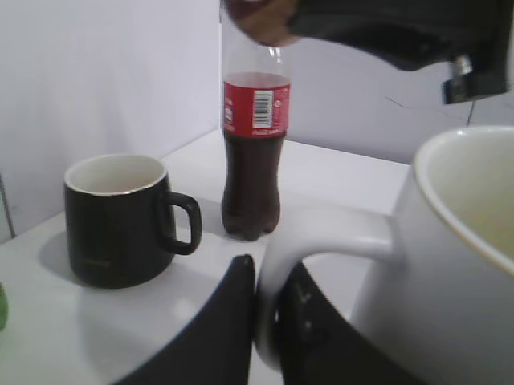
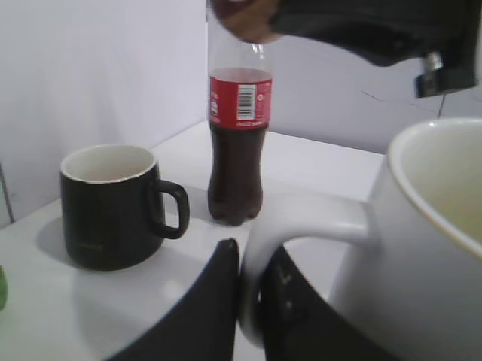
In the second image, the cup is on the left.
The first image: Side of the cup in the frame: left.
